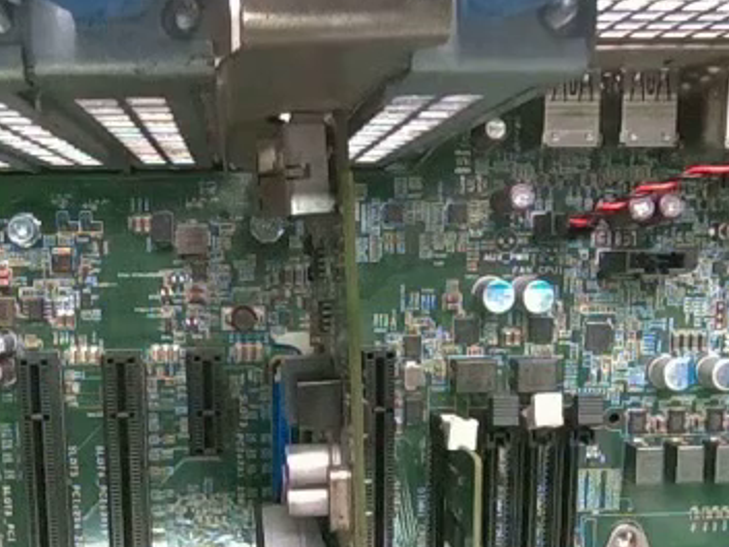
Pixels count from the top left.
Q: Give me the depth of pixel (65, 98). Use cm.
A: Its depth is about 9.9 cm.
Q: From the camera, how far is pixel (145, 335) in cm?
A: The camera is 19.6 cm from pixel (145, 335).
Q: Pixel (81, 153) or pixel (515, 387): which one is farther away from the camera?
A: Looks like pixel (515, 387).
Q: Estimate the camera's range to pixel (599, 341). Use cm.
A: Somewhere near 21.3 cm.
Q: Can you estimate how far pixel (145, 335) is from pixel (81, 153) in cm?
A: Straight line: 5.3 cm.
